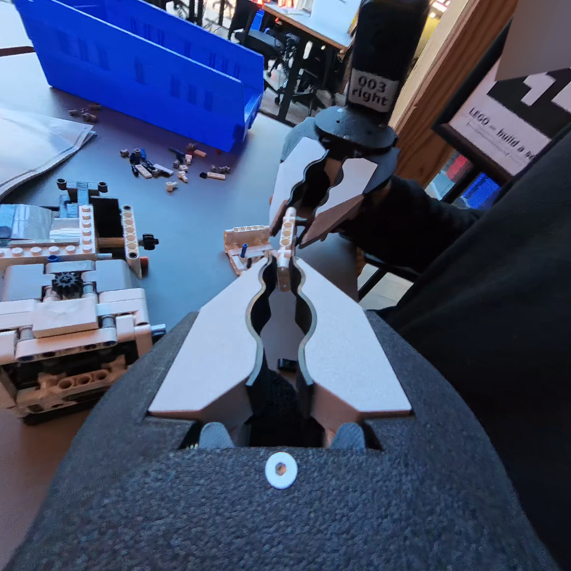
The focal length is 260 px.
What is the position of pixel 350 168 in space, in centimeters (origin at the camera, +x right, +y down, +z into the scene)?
(5.2, -9.2, 20.8)

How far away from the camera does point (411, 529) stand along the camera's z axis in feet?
0.14

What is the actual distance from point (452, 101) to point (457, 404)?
0.68 metres

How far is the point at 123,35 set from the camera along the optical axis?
324mm

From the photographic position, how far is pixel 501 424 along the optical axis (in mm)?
176

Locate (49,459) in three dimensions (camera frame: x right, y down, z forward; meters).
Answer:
(-0.132, 0.098, 0.145)

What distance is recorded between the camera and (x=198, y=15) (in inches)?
152.60

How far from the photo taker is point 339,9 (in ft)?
9.87

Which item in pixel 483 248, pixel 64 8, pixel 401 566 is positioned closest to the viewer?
pixel 401 566

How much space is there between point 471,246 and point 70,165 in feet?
1.44

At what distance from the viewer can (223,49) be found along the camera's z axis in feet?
1.58

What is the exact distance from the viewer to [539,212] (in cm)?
20.7

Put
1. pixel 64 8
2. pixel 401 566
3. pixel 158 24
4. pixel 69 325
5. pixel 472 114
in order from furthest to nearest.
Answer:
pixel 472 114, pixel 158 24, pixel 64 8, pixel 69 325, pixel 401 566

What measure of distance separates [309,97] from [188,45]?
3217 millimetres

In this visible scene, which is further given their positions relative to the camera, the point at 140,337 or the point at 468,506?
the point at 140,337

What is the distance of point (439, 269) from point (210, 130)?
1.242ft

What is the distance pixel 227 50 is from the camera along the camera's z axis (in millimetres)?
482

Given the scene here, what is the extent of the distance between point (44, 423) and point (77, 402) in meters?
0.02

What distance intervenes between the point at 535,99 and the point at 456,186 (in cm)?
17.4

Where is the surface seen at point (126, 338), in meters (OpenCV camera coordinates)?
(-0.086, 0.029, 0.141)

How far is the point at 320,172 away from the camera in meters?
0.24

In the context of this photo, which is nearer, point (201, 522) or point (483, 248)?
point (201, 522)
